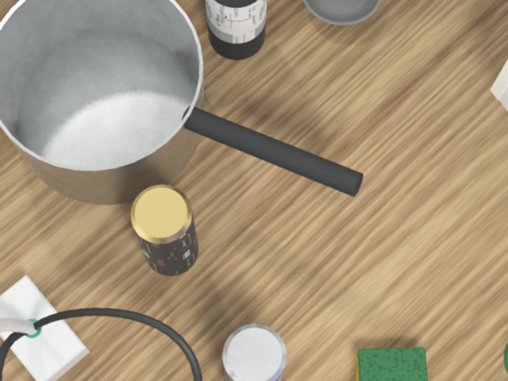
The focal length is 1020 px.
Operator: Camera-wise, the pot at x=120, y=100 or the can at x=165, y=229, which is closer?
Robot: The can
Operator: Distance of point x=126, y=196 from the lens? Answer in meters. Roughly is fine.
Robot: About 0.99 m
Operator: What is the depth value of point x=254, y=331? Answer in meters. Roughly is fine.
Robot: About 0.84 m
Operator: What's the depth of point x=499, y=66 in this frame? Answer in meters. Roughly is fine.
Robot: About 1.06 m
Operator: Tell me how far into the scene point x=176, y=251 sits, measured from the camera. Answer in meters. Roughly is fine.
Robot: About 0.90 m
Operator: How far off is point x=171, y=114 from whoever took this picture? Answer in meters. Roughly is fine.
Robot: About 1.04 m
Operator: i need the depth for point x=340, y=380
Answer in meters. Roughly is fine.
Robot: About 0.96 m
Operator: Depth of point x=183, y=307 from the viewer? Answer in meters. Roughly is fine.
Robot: About 0.98 m
